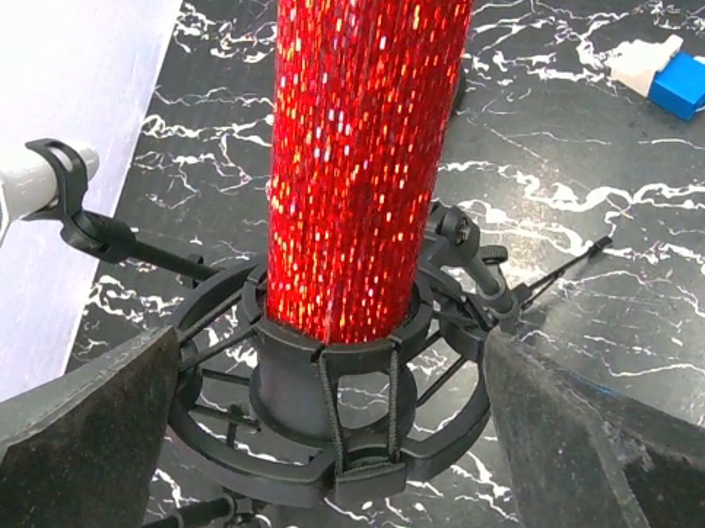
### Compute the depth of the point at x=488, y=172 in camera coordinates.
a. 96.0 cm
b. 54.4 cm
b.

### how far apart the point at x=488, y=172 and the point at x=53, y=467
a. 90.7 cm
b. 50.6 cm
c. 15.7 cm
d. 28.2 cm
b.

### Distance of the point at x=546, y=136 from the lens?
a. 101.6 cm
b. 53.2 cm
b.

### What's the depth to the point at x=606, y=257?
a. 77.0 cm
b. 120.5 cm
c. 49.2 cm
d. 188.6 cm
c.

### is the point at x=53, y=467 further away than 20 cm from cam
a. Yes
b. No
b.

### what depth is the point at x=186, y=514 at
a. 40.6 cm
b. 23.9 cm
a.

